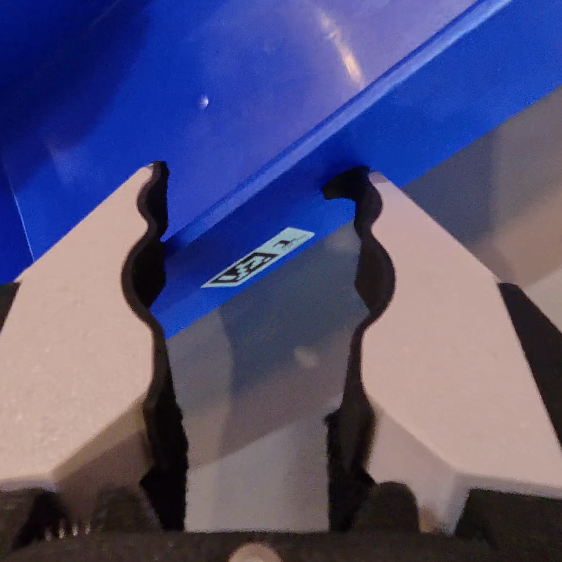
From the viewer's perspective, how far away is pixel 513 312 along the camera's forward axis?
88 millimetres

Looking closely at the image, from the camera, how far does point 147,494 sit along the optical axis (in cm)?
22.7

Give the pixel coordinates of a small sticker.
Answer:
(256,260)

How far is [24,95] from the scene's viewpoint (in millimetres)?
288

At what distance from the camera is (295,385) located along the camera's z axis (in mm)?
217
